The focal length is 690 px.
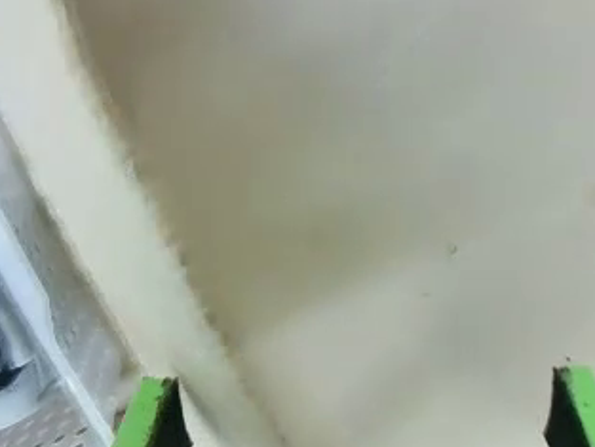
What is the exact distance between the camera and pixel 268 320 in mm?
325

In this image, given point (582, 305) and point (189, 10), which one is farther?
point (582, 305)

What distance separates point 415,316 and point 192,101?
14.6 cm

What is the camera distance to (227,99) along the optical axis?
0.969 ft

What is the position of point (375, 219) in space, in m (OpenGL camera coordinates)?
(0.036, 0.002, -0.314)

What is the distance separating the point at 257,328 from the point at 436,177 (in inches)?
4.33

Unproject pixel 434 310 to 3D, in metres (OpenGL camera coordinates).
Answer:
(0.066, -0.043, -0.328)

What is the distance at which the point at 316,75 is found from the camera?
0.295m

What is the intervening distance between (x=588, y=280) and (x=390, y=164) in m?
0.122

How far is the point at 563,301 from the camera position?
33.2cm

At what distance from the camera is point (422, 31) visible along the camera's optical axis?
0.957 ft

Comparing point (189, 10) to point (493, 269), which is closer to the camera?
point (189, 10)

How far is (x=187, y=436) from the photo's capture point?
0.142 metres

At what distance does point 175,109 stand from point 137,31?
0.125ft

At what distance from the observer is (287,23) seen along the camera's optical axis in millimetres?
288

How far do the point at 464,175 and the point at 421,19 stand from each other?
0.244ft

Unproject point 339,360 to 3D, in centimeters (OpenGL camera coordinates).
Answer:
(2.0, -6.7, -33.3)

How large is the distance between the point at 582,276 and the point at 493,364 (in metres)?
0.064

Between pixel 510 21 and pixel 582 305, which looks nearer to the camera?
pixel 510 21

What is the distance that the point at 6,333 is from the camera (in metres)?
0.297

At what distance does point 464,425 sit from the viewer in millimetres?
348
